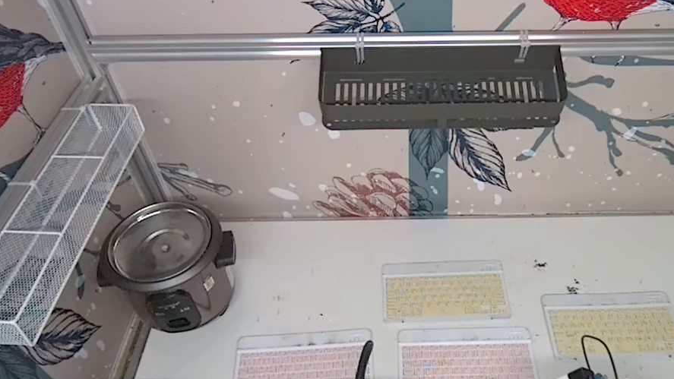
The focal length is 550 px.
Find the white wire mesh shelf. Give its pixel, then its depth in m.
(92, 144), 0.926 m
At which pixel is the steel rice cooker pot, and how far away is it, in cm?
(181, 273), 91.8 cm
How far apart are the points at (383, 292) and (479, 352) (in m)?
0.227
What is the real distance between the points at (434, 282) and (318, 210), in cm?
33.9
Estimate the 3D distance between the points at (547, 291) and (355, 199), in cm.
46.4
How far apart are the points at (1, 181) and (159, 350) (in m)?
0.376
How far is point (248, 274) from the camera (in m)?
1.144
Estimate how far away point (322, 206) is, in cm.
125.9
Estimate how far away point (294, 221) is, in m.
1.272
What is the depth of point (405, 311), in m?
1.065
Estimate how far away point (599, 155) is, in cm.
116.8
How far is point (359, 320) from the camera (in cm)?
106.9
